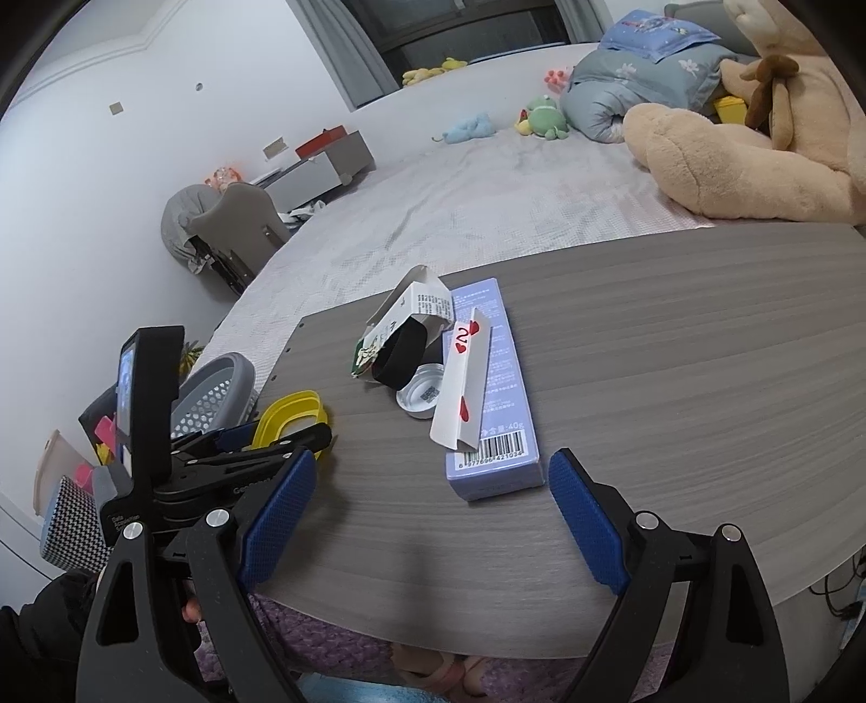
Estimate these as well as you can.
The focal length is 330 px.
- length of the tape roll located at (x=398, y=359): 47 mm
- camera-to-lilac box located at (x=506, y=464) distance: 139 mm
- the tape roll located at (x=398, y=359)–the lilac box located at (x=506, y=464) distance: 97 mm
